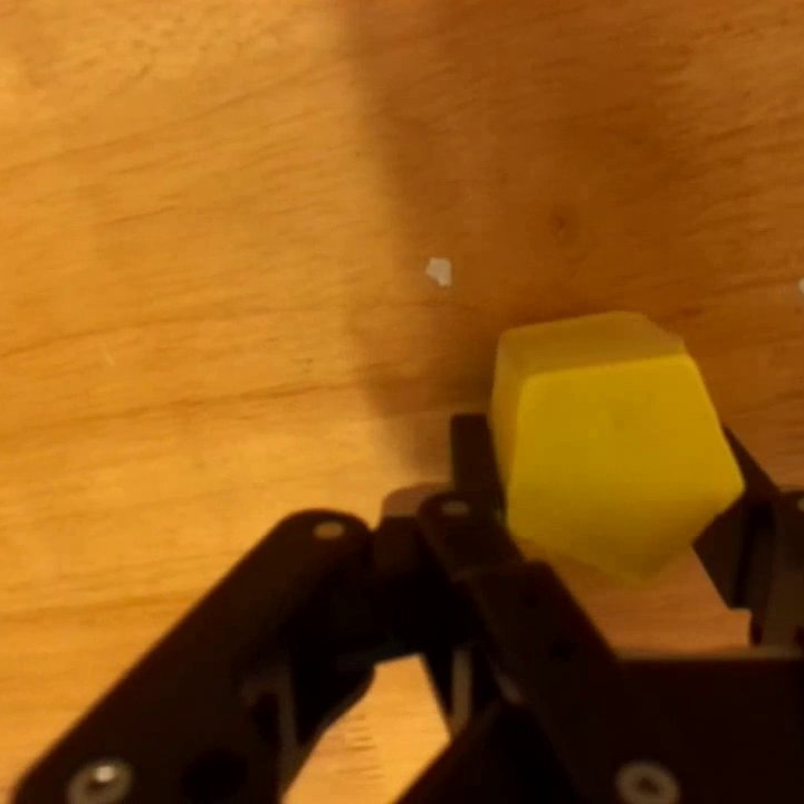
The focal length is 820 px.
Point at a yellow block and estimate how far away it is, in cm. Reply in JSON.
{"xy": [622, 453], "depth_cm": 13.5}
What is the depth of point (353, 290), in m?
0.175
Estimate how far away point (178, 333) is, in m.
0.184
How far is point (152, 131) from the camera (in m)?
0.170
